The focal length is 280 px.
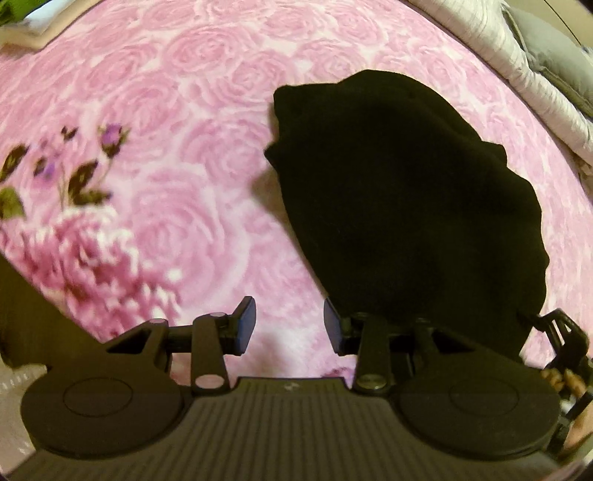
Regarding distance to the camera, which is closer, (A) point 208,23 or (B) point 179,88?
(B) point 179,88

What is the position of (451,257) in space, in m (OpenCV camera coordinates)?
(0.199, 0.029, 0.300)

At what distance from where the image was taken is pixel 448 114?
12.52 inches

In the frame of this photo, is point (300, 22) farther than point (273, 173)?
Yes

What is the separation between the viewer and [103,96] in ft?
0.884

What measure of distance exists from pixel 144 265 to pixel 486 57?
0.816 meters

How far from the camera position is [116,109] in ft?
0.890

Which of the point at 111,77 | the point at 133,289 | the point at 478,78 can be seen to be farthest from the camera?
the point at 478,78

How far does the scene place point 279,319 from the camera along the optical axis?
0.876 ft

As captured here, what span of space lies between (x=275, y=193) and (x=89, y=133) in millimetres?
249

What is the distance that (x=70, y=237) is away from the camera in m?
0.228

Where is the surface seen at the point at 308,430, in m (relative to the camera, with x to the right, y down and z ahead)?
(0.004, 0.040, 0.045)

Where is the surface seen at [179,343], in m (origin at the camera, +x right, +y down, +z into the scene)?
(-0.039, 0.039, 0.086)

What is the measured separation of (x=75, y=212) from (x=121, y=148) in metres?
0.091

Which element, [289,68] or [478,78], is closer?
[289,68]

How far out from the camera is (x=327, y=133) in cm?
24.1

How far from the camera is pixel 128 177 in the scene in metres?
0.260

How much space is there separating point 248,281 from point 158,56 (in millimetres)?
339

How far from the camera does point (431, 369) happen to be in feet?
0.198

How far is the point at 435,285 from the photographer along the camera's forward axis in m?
0.290

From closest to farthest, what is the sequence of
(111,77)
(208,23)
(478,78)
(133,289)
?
(133,289)
(111,77)
(208,23)
(478,78)

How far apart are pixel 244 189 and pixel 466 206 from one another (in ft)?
0.904

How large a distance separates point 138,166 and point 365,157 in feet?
0.790
